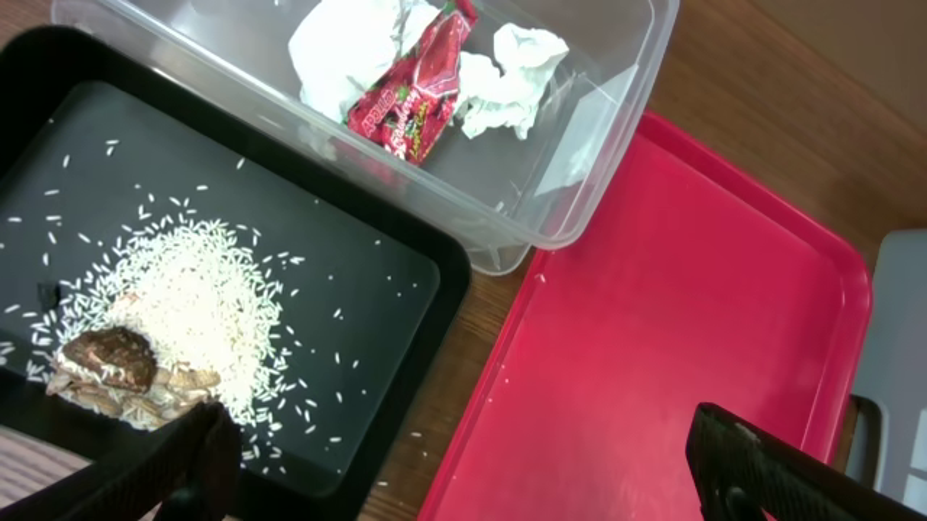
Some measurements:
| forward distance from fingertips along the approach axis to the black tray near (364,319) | 18.4 cm. |
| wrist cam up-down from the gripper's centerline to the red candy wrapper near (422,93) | 3.7 cm up. |
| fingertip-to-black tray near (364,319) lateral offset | 6.4 cm to the left. |
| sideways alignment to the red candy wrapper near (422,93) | 2.7 cm to the left. |
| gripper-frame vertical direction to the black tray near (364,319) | Down. |
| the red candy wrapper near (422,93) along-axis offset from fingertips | 24.9 cm. |
